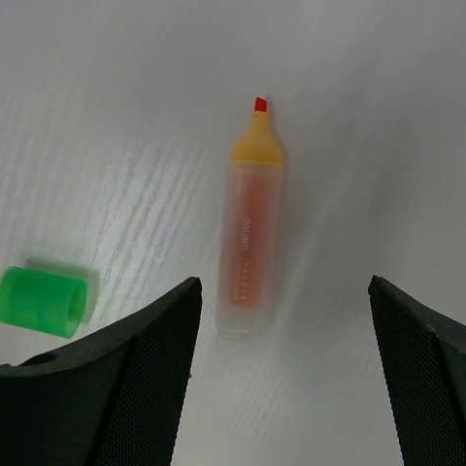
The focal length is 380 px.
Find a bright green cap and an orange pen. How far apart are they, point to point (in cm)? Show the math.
Bright green cap: pixel (36, 300), depth ≈ 15.8 cm
Orange pen: pixel (254, 183), depth ≈ 15.9 cm
Offset across the image ≈ 10.4 cm
Depth offset = 15.9 - 15.8 = 0.1 cm
Total distance = sqrt(offset across the image^2 + depth offset^2) = sqrt(10.4^2 + 0.1^2) = 10.4 cm
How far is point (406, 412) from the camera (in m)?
0.104
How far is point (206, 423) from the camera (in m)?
0.186
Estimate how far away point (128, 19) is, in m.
0.152
